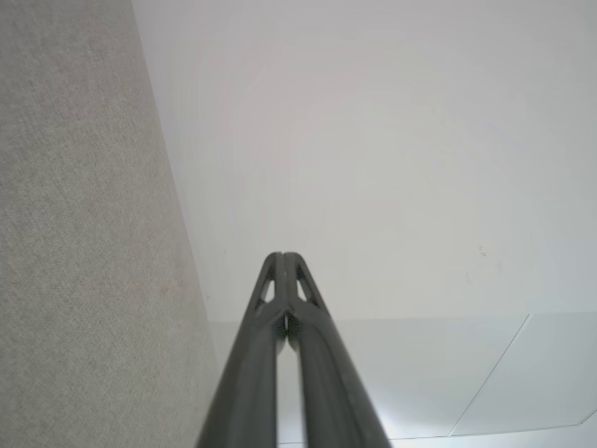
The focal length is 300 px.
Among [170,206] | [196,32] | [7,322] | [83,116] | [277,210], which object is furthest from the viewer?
[277,210]

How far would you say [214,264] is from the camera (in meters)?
0.669

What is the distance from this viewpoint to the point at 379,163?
0.550 meters

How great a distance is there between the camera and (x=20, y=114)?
152 mm

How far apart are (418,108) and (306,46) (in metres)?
0.202

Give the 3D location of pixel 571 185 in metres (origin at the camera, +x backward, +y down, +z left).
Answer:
(-0.562, -0.071, -0.505)

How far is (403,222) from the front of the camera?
1.989ft

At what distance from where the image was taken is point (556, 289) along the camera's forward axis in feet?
2.258

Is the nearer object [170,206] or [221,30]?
[170,206]

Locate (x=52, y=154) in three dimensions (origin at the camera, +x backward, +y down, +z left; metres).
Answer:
(-0.173, -0.042, 0.147)

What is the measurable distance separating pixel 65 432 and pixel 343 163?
19.78 inches

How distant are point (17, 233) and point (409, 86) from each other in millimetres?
513

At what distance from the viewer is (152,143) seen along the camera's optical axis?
0.320 meters

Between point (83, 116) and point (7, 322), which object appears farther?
point (83, 116)

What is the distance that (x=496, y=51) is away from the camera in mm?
454

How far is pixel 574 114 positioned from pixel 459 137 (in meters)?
0.191

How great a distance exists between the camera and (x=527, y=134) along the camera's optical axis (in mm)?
511

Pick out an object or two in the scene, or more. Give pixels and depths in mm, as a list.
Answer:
- pale plain wall (399, 155): 540 mm
